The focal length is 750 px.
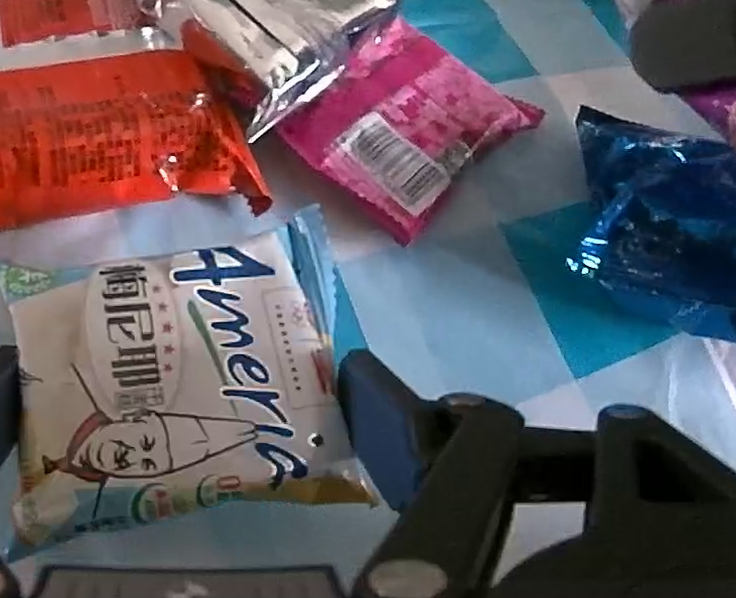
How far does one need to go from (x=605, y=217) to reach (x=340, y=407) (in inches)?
4.41

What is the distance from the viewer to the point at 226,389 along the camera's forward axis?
131mm

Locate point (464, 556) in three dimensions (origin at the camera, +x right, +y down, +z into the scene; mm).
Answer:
(10, 26, 71)

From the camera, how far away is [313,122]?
210mm

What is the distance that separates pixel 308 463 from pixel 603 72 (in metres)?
0.222

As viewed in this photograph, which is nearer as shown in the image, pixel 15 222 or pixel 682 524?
pixel 682 524

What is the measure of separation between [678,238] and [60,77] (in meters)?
0.180

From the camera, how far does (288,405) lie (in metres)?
0.134

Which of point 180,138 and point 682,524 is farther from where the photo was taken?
point 180,138

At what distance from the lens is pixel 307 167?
0.220 metres

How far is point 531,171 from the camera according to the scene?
24.6 centimetres

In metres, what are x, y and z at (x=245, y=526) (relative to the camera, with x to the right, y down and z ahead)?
(-0.025, 0.051, 0.159)

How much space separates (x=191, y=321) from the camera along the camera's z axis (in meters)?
0.134

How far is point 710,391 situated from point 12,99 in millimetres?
224

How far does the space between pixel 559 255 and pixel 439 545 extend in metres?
0.171

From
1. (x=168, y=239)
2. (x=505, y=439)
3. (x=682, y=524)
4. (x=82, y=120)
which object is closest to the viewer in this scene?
(x=682, y=524)

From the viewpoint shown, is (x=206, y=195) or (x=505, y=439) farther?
(x=206, y=195)

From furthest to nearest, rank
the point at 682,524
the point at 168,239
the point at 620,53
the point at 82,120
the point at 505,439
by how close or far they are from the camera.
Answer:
the point at 620,53
the point at 168,239
the point at 82,120
the point at 505,439
the point at 682,524

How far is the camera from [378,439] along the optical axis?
0.399 feet

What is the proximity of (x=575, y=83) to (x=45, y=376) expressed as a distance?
0.230 meters

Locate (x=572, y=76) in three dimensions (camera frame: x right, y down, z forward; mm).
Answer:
(84, -84, 280)

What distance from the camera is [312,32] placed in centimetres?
18.5

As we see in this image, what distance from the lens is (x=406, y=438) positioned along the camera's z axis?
4.30 inches
